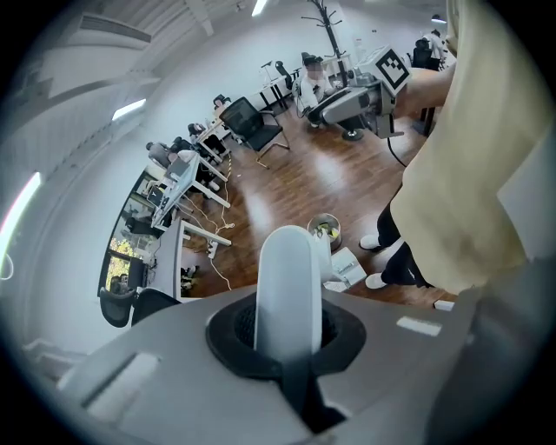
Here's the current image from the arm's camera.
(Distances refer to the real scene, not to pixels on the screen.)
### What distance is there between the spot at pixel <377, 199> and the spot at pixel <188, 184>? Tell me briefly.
That's roughly 2083 mm.

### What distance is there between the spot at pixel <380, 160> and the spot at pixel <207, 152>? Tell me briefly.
That's roughly 3343 mm.

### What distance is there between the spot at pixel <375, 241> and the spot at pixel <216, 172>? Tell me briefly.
That's roughly 2457 mm.

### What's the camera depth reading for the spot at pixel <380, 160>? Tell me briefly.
The camera is 1173 mm from the spot at pixel <380, 160>.

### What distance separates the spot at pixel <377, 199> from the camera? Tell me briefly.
1058 mm from the camera.

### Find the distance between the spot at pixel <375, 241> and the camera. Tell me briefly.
Its depth is about 886 mm.

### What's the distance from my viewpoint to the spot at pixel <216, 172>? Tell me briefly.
Around 2129 mm.

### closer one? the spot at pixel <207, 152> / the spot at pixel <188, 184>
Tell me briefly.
The closer one is the spot at pixel <188, 184>.

